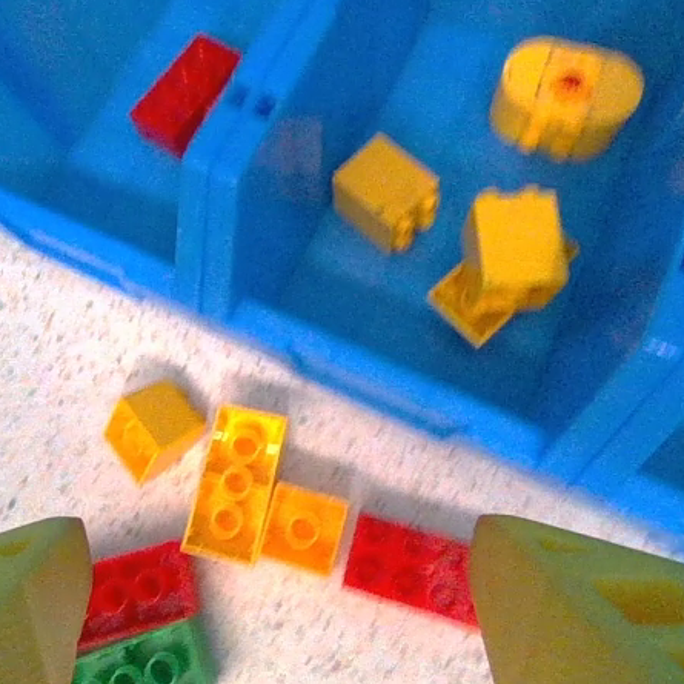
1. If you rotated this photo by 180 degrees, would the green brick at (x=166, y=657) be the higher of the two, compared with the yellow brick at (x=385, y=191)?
yes
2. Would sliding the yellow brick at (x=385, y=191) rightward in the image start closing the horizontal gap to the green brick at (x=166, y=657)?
no
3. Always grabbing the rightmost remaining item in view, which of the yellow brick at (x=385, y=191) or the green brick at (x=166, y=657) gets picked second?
the green brick
